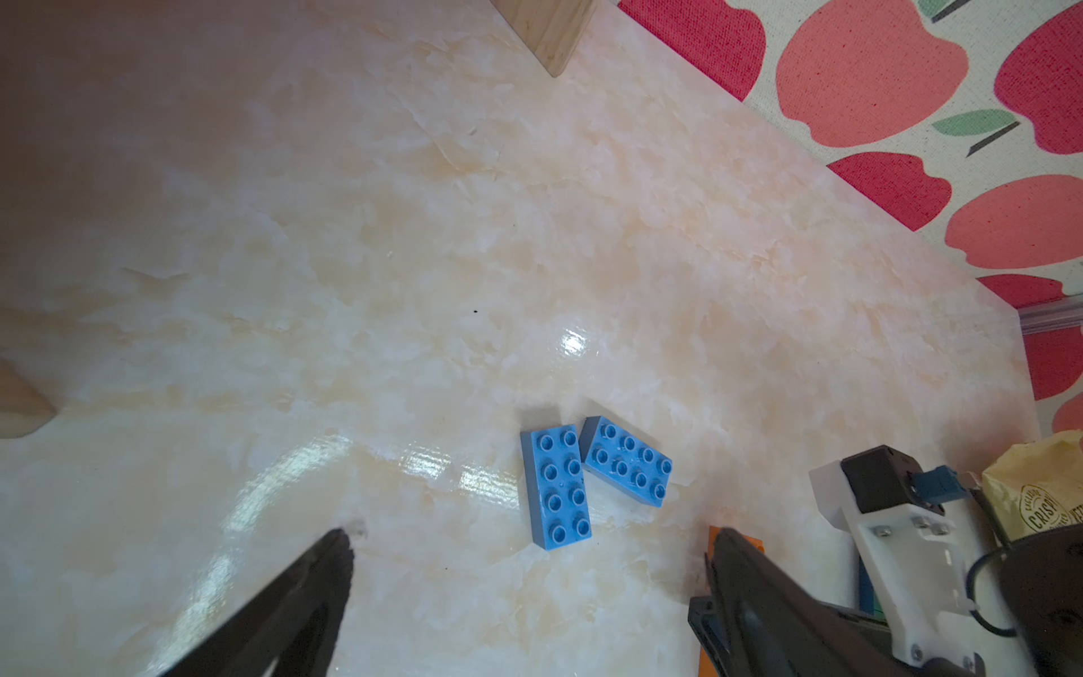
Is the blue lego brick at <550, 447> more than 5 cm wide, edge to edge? No
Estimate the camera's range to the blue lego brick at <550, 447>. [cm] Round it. About 23 cm
